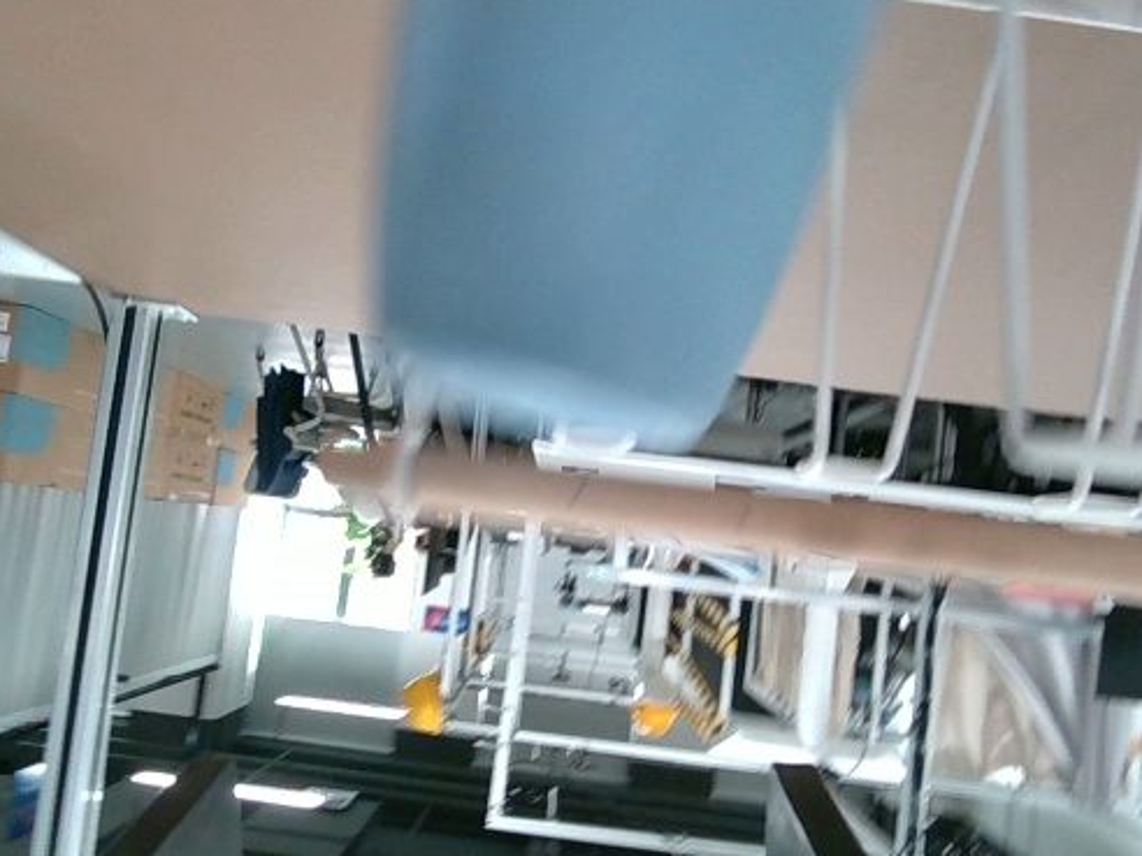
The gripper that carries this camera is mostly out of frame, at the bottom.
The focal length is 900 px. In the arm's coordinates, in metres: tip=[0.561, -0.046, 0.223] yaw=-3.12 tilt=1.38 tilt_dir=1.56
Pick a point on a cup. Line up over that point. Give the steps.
Cup: pixel (611, 154)
Where the gripper would land: (543, 503)
Error right in the picture ≈ 0.005 m
Error up in the picture ≈ 0.047 m
Picture right, in the arm's axes = (cos(yaw), sin(yaw)) = (cos(-3.12), sin(-3.12)) = (-1.000, -0.022)
Picture up, in the arm's axes = (-sin(yaw), cos(yaw)) = (0.022, -1.000)
Move = error right * picture right + error up * picture up = 0.005 * (-1.000, -0.022) + 0.047 * (0.022, -1.000) = (-0.004, -0.047) m
New position = tip + move = (0.561, -0.046) + (-0.004, -0.047) = (0.557, -0.093) m
Distance to move = sqrt((-0.004)^2 + (-0.047)^2) = 0.047 m
Lined up before the move (within 0.02 m)? 0.047 >= 0.02, so no
